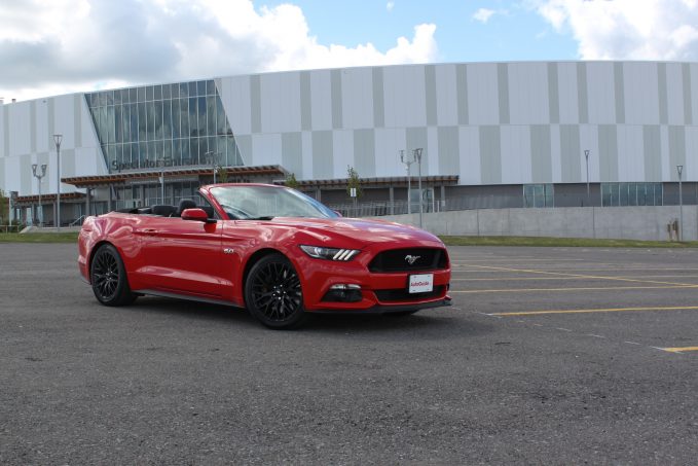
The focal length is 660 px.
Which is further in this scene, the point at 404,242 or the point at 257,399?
the point at 404,242

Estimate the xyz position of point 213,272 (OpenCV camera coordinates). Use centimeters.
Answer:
(-141, 40, 688)

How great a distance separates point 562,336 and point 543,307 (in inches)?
89.8

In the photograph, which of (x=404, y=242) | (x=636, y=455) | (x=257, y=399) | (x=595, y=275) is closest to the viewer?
(x=636, y=455)

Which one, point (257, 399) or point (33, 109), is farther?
point (33, 109)

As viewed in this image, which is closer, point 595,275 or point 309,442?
point 309,442

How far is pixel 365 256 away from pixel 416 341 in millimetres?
888

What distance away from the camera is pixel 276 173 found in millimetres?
60969

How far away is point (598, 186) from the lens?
59.8 meters

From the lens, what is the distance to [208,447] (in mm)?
3047

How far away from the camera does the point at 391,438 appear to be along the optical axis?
10.5ft

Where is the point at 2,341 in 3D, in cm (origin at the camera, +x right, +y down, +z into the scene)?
(-296, 92, 568)

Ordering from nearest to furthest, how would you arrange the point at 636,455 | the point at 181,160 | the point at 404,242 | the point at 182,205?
the point at 636,455
the point at 404,242
the point at 182,205
the point at 181,160

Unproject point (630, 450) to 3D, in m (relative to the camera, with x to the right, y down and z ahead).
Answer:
(1.29, 1.00, 3.05)

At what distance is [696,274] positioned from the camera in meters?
14.4

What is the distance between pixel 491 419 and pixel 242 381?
165cm

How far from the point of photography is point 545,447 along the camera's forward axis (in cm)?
308

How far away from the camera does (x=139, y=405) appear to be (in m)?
3.73

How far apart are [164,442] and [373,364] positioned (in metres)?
2.04

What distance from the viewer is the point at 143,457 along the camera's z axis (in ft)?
9.58

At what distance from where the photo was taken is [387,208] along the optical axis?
2003 inches

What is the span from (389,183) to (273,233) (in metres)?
53.8

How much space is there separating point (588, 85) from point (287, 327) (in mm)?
59169
